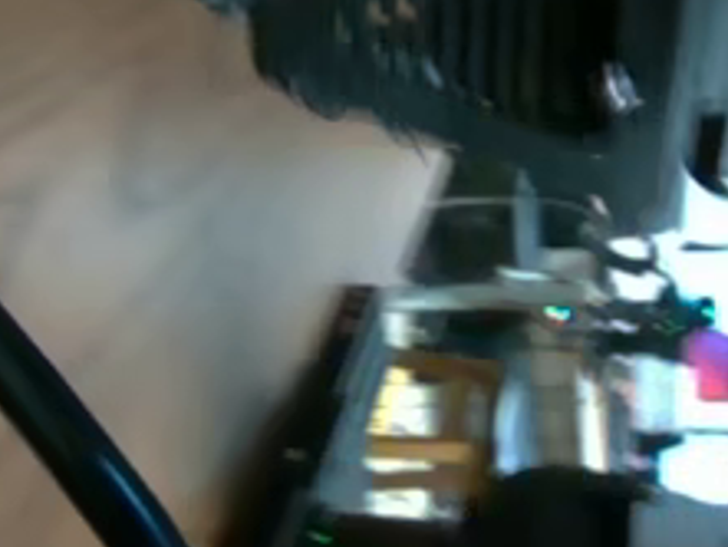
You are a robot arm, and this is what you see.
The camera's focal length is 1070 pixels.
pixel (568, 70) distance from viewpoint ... 182 mm
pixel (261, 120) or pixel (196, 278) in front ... pixel (196, 278)
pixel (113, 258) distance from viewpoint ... 363 mm
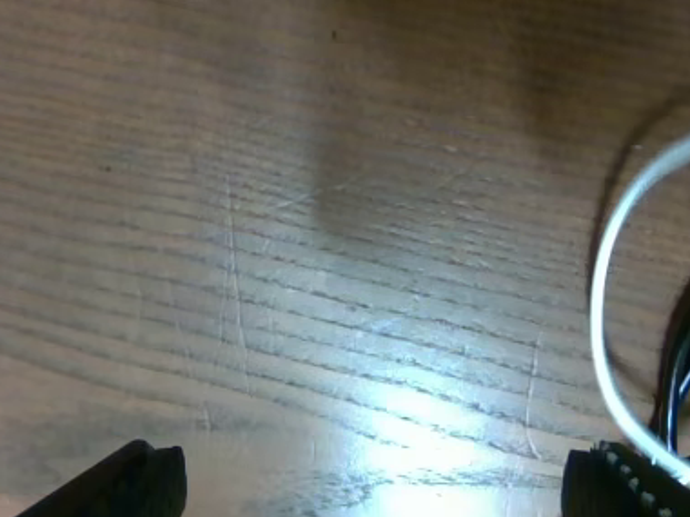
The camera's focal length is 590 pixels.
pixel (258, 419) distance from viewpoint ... 181 mm
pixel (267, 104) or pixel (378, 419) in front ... pixel (267, 104)
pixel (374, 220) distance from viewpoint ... 157 mm
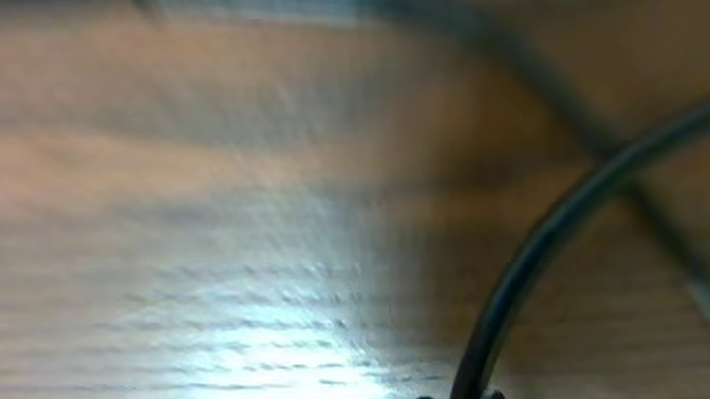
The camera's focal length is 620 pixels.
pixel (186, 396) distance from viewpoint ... 127 mm
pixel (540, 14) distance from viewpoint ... 105 mm
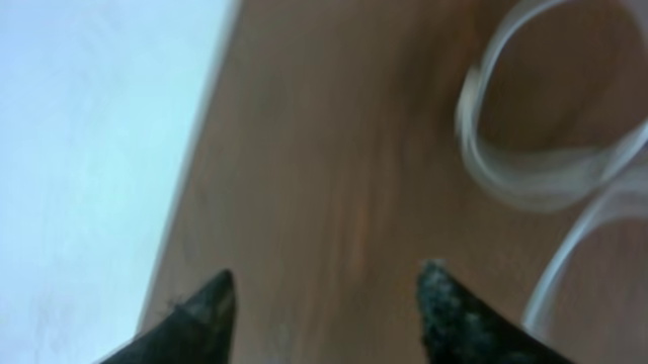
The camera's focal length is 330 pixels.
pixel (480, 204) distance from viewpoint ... 203 mm
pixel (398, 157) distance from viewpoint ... 246 mm
